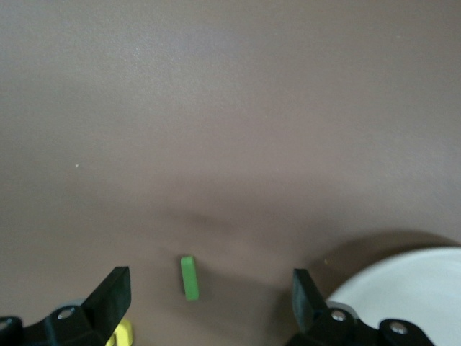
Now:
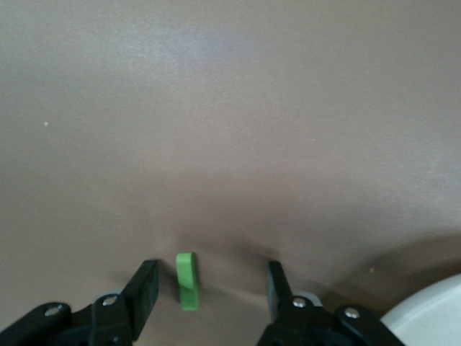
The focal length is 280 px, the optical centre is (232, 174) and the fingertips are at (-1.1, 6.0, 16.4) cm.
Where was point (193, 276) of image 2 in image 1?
[195, 273]
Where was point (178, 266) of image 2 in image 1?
[182, 267]
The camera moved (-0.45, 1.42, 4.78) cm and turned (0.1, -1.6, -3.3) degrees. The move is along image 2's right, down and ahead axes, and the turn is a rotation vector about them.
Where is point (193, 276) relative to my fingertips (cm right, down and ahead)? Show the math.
Match in image 1: (195, 273)
Lens distortion: small
Without the rotation = (195, 273) rotated by (-0.1, 1.6, 3.3) degrees = (197, 271)
Disparity in y = 271 − 276 = -5 px, too small to triangulate
Estimated depth ≈ 15.2 cm
Right of the camera = (x − centre x) × depth ÷ focal length = (193 − 232) × 15.2 ÷ 280 = -2.1 cm
Down from the camera = (y − centre y) × depth ÷ focal length = (276 − 174) × 15.2 ÷ 280 = 5.5 cm
Offset = (right, down, depth) − fingertips = (-2.1, 5.5, 15.2) − (-1.1, 6.0, 16.4) = (-1.0, -0.5, -1.2) cm
Is that point where the fingertips would close? yes
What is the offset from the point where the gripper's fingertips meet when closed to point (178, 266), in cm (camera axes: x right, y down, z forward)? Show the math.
Match in image 1: (182, 267)
Lens distortion: small
Without the rotation = (182, 267) rotated by (-0.1, 1.6, 3.3) degrees = (185, 264)
Disparity in x = 185 − 178 = 7 px, too small to triangulate
Estimated depth ≈ 15.1 cm
Right of the camera = (x − centre x) × depth ÷ focal length = (178 − 232) × 15.1 ÷ 280 = -2.9 cm
Down from the camera = (y − centre y) × depth ÷ focal length = (266 − 174) × 15.1 ÷ 280 = 5.0 cm
Offset = (right, down, depth) − fingertips = (-2.9, 5.0, 15.1) − (-1.1, 6.0, 16.4) = (-1.8, -1.0, -1.3) cm
Is that point where the fingertips would close? maybe
